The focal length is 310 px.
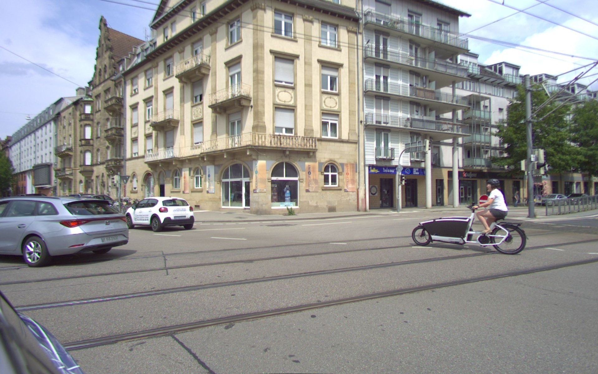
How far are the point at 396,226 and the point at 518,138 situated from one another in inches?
1175

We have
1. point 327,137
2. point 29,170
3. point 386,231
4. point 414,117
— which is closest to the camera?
point 386,231

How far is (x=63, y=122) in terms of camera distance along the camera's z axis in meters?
52.8

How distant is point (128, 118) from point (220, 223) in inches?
1018

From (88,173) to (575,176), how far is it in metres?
72.2

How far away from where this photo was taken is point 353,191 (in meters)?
25.1

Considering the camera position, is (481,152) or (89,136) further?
(89,136)

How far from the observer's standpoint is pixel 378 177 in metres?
31.5

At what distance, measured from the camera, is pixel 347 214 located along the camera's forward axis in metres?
23.0

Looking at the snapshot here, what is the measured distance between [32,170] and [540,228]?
3559 inches

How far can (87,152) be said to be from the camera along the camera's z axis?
4421cm

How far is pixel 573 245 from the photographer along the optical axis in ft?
26.3

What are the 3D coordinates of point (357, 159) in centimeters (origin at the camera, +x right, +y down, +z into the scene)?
(514, -208, 2533)

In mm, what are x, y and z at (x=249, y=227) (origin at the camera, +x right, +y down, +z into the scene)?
(-2150, 1919, 14707)

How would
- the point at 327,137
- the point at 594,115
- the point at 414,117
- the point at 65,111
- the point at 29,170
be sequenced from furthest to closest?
the point at 29,170 → the point at 65,111 → the point at 594,115 → the point at 414,117 → the point at 327,137

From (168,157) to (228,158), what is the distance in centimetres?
753

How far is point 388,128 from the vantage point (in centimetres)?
2712

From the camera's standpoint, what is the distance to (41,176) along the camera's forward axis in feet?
199

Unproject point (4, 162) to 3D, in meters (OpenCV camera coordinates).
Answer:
(-68.63, -5.30, 73.54)

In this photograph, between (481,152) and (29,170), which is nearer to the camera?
(481,152)

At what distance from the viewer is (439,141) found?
3553 cm

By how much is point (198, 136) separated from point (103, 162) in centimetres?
2221

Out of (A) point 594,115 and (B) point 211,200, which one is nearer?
(B) point 211,200
